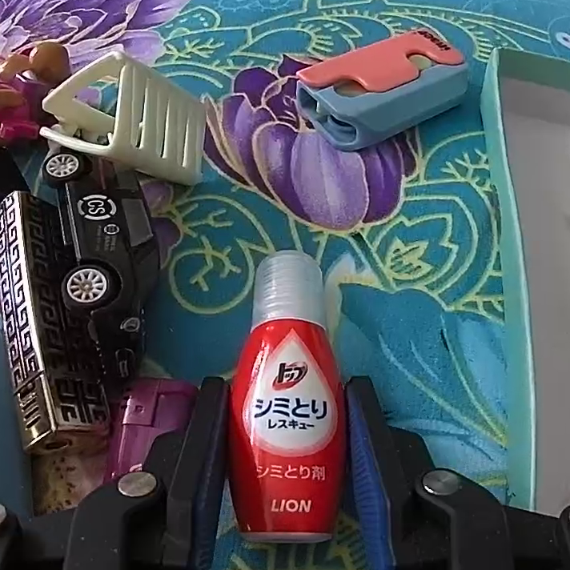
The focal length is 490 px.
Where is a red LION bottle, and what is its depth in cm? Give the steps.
Pixel: (283, 403)
Opposite edges: (230, 397), (343, 397)
Span in pixels = 343 - 230 = 113 px
True span ≈ 2.6 cm
Distance from the camera = focal length * true span / span in pixels = 490 * 2.6 / 113 = 11.3 cm
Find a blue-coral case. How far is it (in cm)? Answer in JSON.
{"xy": [380, 96], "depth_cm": 16.9}
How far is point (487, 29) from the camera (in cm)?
22.0
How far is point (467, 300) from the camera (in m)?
0.139
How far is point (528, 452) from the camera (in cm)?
8.7
